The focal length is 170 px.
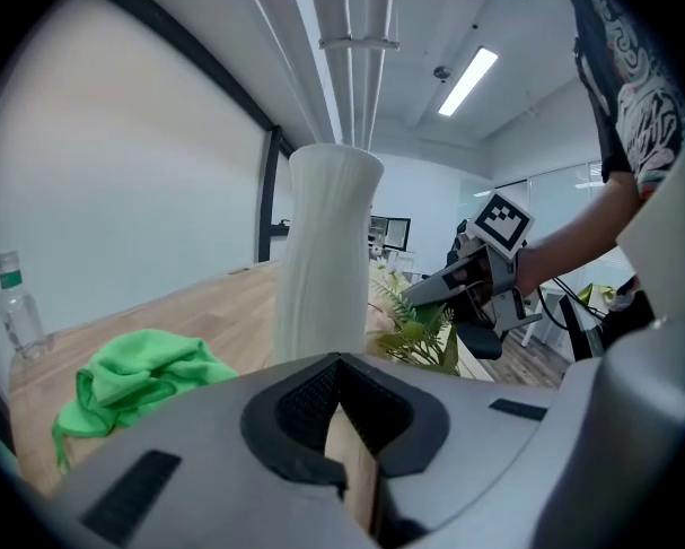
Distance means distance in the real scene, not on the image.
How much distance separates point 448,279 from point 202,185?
1.110 m

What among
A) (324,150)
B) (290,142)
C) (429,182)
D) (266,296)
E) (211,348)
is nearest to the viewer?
(324,150)

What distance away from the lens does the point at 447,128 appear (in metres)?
2.545

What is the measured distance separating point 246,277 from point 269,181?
1.046 meters

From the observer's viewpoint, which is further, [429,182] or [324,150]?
[429,182]

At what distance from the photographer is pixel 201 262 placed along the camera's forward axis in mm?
787

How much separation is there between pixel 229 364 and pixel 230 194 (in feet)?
3.685

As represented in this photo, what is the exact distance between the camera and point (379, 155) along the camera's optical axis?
9.276 feet

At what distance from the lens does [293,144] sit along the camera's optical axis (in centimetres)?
143.3

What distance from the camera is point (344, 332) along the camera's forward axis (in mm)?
133

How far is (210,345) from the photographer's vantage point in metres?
0.223

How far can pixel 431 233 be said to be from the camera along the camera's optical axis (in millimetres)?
3037

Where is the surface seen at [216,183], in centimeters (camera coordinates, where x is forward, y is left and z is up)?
(77.7, 73.1, 52.8)

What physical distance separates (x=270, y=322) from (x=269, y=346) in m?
0.077

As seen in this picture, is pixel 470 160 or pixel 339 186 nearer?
pixel 339 186

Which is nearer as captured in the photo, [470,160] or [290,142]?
[290,142]

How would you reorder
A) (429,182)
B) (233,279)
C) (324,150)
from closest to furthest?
(324,150) < (233,279) < (429,182)

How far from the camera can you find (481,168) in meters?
2.661

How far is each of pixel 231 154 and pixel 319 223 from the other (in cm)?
122.4

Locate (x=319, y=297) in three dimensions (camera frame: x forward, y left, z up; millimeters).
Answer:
(124, 17, -17)

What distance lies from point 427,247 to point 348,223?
11.272ft

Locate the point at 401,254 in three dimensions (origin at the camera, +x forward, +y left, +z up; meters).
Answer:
(3.171, -1.131, 0.380)

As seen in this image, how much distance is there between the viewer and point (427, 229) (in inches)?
119.50
